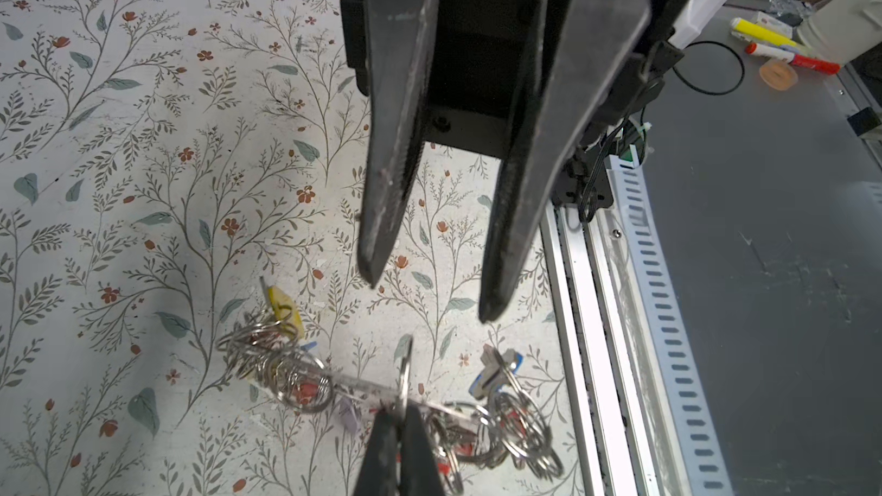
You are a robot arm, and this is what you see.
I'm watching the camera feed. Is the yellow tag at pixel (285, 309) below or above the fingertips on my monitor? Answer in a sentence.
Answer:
In the photo, the yellow tag at pixel (285, 309) is above the fingertips.
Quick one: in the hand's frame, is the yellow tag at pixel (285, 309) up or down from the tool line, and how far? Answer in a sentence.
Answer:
For the arm to point straight at the yellow tag at pixel (285, 309), its up/down shift in gripper coordinates is 122 mm down.
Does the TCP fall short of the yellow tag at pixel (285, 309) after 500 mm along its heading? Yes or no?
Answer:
no
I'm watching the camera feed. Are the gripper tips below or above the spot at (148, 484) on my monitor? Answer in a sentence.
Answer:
The gripper tips appear above the spot at (148, 484) in the camera image.
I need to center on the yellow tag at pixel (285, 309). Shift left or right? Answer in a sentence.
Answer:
With respect to the fingers, the yellow tag at pixel (285, 309) is located on the left.
